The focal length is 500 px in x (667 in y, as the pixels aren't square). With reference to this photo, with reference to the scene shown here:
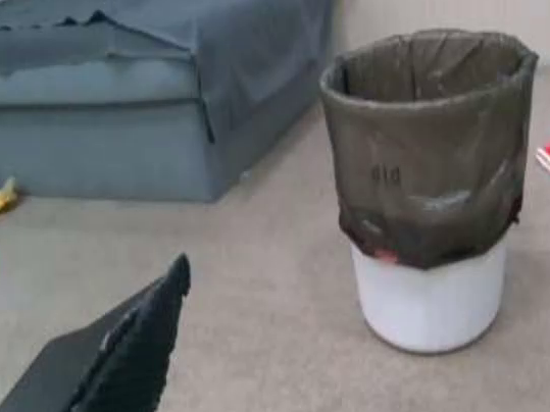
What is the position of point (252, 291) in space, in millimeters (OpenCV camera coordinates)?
(-34, 105, 827)

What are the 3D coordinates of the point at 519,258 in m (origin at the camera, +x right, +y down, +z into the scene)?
(0.377, 0.060, 0.731)

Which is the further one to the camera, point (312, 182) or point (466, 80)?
point (312, 182)

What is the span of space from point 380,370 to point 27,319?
58.8 centimetres

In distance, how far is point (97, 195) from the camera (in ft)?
4.178

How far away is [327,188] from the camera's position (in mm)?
1088

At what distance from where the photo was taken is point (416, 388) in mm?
569

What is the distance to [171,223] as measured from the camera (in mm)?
1091

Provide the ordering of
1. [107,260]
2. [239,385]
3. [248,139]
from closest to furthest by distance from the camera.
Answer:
[239,385], [107,260], [248,139]

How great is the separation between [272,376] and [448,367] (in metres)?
0.223

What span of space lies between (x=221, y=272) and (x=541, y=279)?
1.695ft

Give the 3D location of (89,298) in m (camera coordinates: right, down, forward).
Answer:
(-0.307, 0.119, 0.892)

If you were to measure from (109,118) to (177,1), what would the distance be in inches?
9.56

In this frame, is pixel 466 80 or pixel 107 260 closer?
pixel 466 80

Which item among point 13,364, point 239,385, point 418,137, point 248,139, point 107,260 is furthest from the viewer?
point 248,139

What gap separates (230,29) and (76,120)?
39.7 centimetres

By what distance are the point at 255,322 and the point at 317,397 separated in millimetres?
179

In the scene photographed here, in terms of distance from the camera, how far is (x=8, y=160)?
4.432 feet

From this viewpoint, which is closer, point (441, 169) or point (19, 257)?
point (441, 169)

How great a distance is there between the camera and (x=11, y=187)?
1.319 meters

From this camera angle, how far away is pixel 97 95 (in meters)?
1.132

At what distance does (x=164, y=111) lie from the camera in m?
1.104

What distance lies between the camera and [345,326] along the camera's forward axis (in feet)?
2.285
